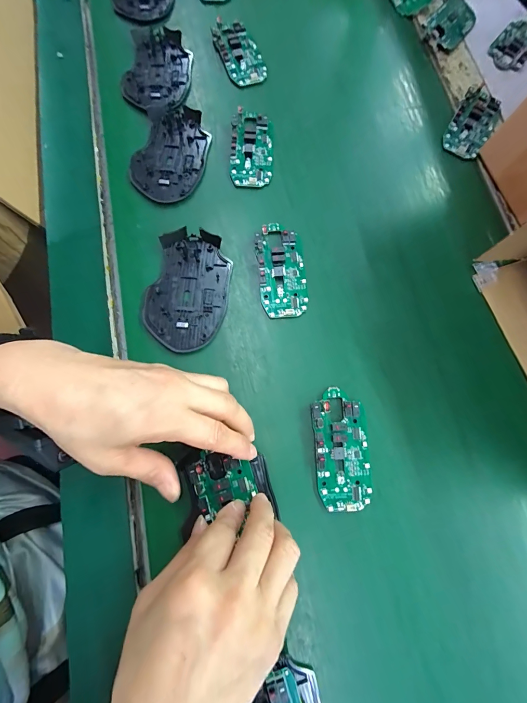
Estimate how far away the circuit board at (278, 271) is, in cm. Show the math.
Endpoints: (275, 223), (286, 318)
Real span ≈ 9.3 cm
Span in the image = √((286 − 275)² + (318 − 223)²) = 96 px
Focal length ≈ 320 px
Depth = focal length × real span ÷ span in the image = 320 × 9.3 ÷ 96 = 31.0 cm
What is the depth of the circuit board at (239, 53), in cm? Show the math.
Endpoints: (218, 18), (251, 86)
Real span ≈ 9.0 cm
Span in the image = √((251 − 218)² + (86 − 18)²) = 76 px
Depth = focal length × real span ÷ span in the image = 320 × 9.0 ÷ 76 = 37.9 cm
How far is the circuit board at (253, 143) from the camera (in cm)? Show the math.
Endpoints: (253, 112), (249, 188)
Real span ≈ 8.1 cm
Span in the image = √((253 − 249)² + (188 − 112)²) = 76 px
Depth = focal length × real span ÷ span in the image = 320 × 8.1 ÷ 76 = 34.1 cm
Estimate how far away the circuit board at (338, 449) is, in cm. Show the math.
Endpoints: (336, 387), (346, 512)
Real span ≈ 10.6 cm
Span in the image = √((346 − 336)² + (512 − 387)²) = 125 px
Depth = focal length × real span ÷ span in the image = 320 × 10.6 ÷ 125 = 27.1 cm
